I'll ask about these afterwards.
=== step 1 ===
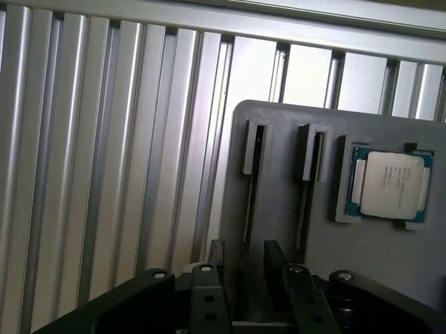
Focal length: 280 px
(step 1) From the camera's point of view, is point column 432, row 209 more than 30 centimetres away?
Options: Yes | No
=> No
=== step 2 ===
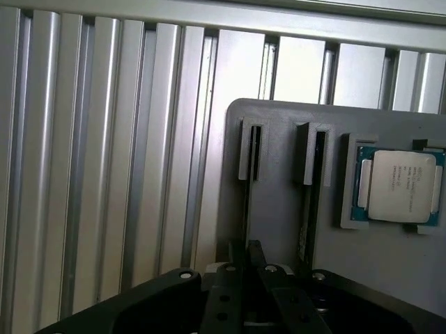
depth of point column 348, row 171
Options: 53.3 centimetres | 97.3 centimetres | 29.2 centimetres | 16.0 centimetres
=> 16.0 centimetres
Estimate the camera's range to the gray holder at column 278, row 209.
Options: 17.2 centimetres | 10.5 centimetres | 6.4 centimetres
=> 17.2 centimetres
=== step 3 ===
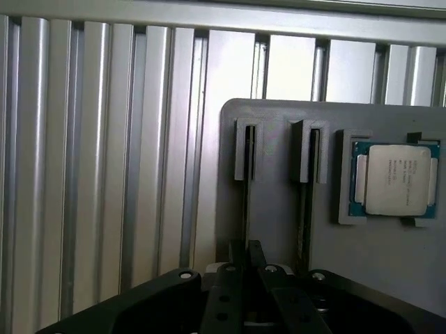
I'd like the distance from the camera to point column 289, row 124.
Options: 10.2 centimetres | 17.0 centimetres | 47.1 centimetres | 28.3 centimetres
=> 17.0 centimetres
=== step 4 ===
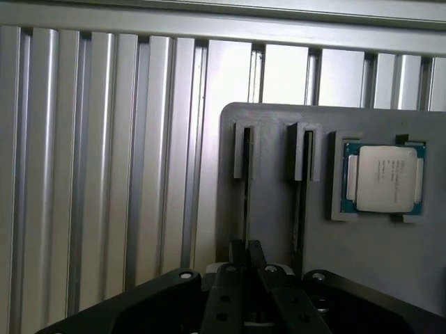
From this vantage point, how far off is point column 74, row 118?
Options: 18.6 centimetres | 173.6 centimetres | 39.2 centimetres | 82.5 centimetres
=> 18.6 centimetres
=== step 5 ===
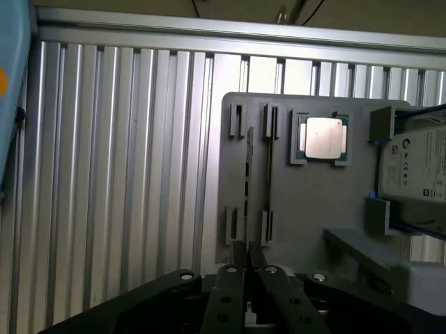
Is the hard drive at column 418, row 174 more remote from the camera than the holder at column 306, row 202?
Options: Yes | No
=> No
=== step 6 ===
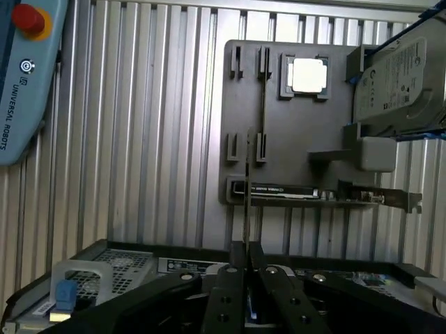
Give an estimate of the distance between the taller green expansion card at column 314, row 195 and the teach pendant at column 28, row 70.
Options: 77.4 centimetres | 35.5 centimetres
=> 35.5 centimetres
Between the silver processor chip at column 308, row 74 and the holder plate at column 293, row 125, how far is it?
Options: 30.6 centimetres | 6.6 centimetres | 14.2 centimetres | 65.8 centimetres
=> 6.6 centimetres
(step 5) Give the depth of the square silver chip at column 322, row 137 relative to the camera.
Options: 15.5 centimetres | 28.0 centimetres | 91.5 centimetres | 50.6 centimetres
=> 28.0 centimetres
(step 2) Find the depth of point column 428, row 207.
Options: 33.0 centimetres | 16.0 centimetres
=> 16.0 centimetres
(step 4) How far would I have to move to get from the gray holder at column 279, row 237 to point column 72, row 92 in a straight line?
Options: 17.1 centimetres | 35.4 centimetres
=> 17.1 centimetres
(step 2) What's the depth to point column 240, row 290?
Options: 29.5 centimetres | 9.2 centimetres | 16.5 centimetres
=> 9.2 centimetres
